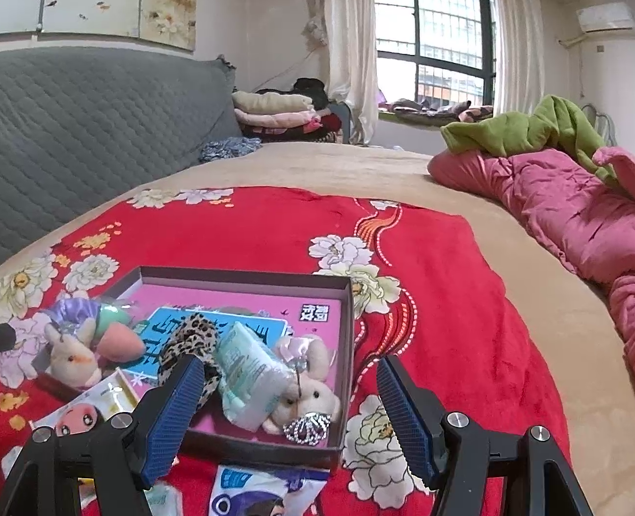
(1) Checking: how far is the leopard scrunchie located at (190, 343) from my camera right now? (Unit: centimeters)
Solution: The leopard scrunchie located at (190, 343) sits about 21.8 cm away.
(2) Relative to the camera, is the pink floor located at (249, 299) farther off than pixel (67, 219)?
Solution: no
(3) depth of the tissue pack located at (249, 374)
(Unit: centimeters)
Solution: The depth is 18.8 cm.
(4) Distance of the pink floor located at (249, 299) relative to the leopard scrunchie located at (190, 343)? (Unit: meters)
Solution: They're about 0.146 m apart.
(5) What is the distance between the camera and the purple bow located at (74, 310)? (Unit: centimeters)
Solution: Looks like 22.7 cm.
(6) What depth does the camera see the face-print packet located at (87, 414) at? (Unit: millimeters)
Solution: I'd estimate 146 mm.
